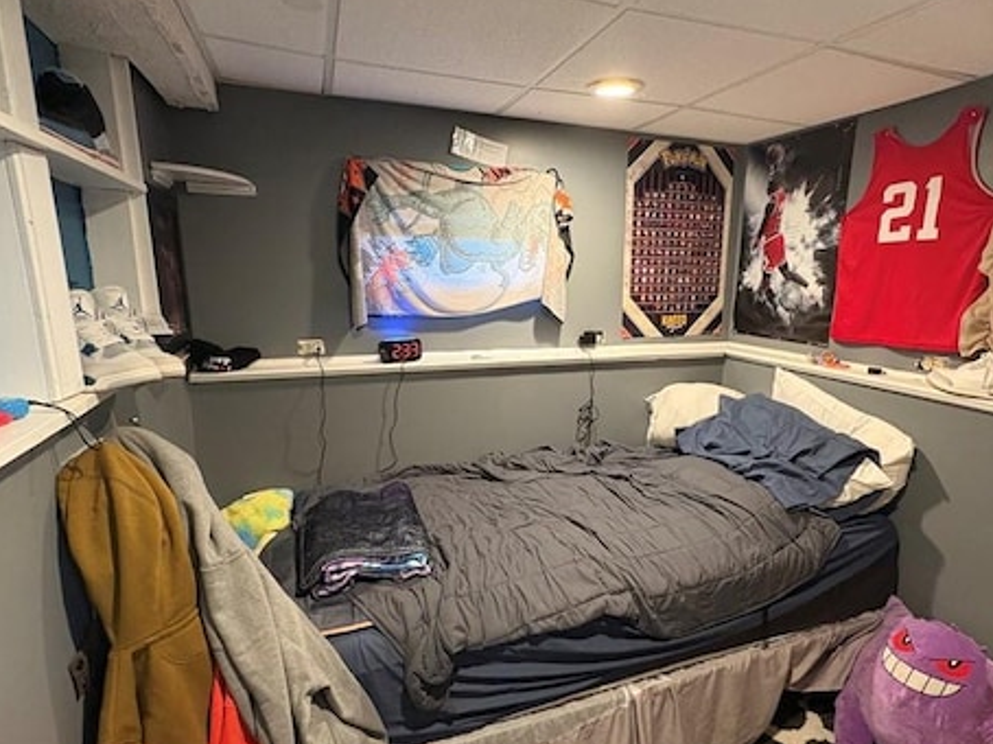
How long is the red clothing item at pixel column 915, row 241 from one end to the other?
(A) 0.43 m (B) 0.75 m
B
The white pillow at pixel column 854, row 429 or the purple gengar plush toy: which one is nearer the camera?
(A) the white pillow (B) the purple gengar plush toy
B
